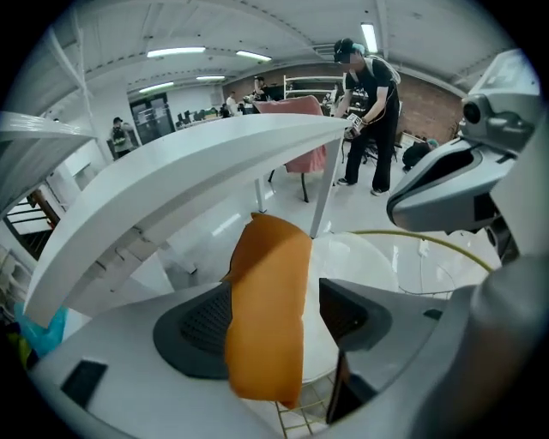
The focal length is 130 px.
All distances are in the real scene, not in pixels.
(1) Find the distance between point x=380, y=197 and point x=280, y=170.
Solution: 1.304 meters
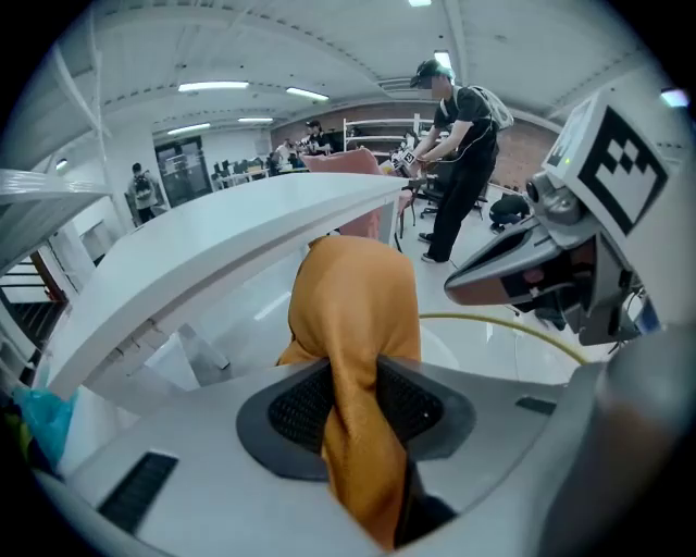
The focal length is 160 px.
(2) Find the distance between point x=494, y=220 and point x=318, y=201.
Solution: 3.573 meters
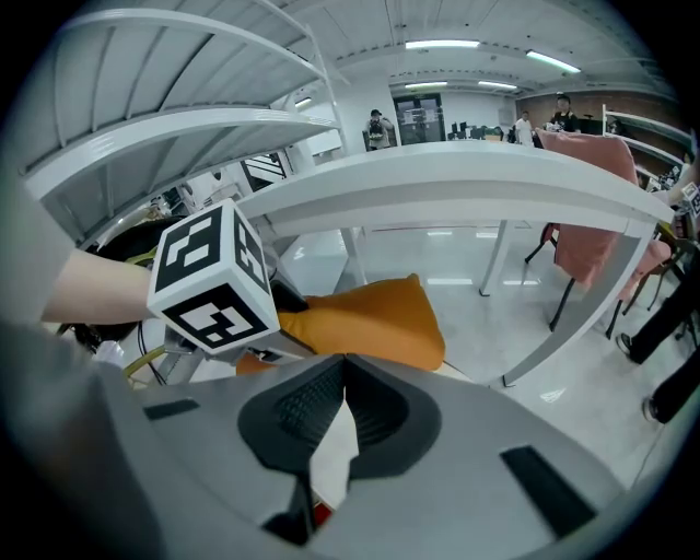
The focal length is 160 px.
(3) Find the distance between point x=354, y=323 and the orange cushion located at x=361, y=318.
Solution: 0.011 meters
